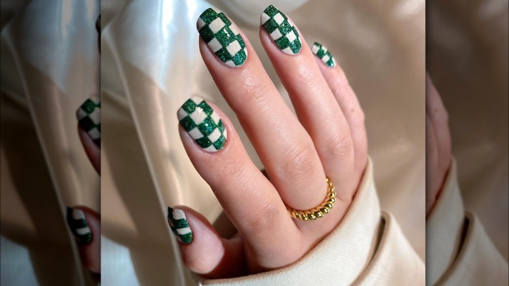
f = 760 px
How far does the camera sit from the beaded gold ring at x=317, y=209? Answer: 29.1 centimeters.
